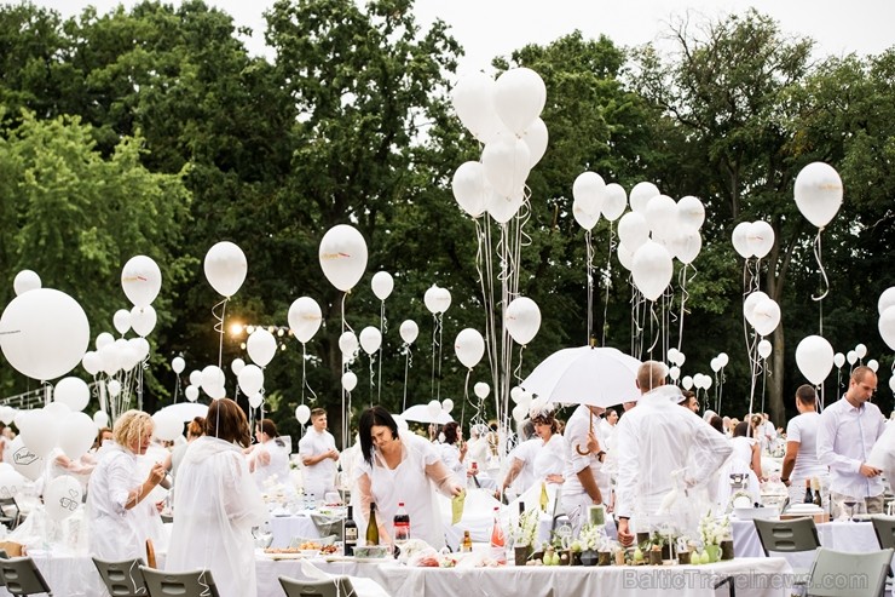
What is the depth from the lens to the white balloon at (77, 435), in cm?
1034.4
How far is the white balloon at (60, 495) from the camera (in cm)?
925.0
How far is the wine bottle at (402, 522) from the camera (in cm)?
758.2
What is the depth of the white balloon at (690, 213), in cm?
1239.8
